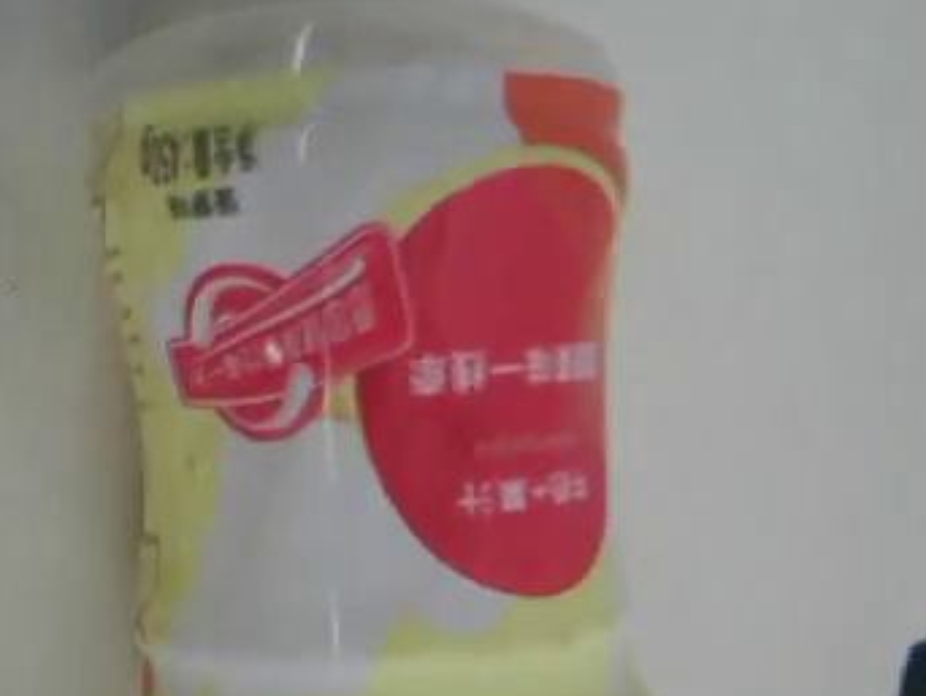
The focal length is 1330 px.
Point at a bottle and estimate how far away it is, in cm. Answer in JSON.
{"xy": [388, 591], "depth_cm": 13.6}
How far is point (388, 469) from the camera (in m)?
0.138
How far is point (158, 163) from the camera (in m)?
0.145
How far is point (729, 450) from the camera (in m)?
0.242
